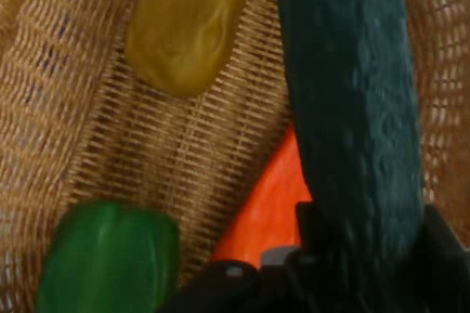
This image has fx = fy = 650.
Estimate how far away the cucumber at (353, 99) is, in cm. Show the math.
Real size ≈ 2.9 cm
Endpoints: (291, 106), (415, 93)
Size in pixels = √((415 - 291)² + (106 - 93)²) = 125 px
Depth = focal length · real size / size in pixels = 650 · 2.9 / 125 = 15.1 cm
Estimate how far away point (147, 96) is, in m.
0.375
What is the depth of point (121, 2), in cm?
38.1
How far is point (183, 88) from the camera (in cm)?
34.4
